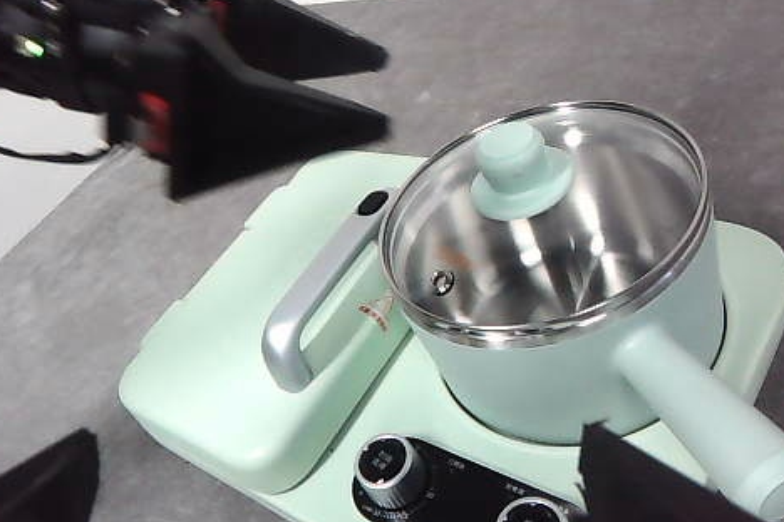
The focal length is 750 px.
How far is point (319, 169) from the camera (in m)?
0.58
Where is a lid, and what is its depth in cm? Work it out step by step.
Pixel: (557, 214)
Edge pixels: (392, 285), (701, 159)
Span in the image = √((701 − 392)² + (285 − 159)²) = 334 px
Real span ≈ 15.2 cm
Distance = focal length × real span ÷ span in the image = 750 × 15.2 ÷ 334 = 34.1 cm
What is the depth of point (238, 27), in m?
0.36
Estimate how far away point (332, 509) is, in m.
0.41
